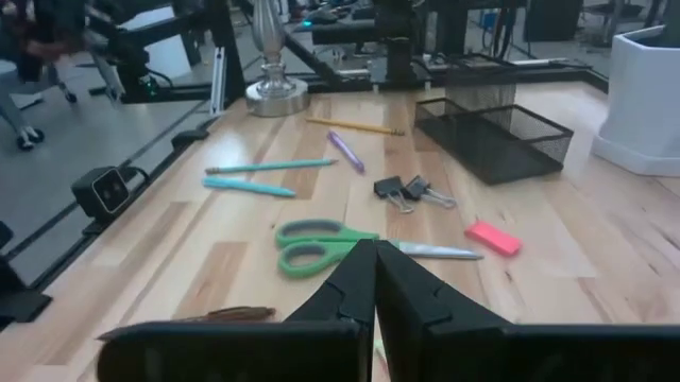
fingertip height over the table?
About 15.6 cm
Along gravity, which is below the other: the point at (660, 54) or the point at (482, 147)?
The point at (482, 147)
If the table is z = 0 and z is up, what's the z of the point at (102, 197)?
About 3.2 cm
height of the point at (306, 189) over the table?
About 0.0 cm
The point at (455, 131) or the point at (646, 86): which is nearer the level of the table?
The point at (455, 131)
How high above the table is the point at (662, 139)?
About 4.7 cm
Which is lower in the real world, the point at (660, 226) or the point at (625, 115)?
The point at (660, 226)
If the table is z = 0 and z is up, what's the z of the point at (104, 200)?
About 2.8 cm
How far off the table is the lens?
About 23.3 cm
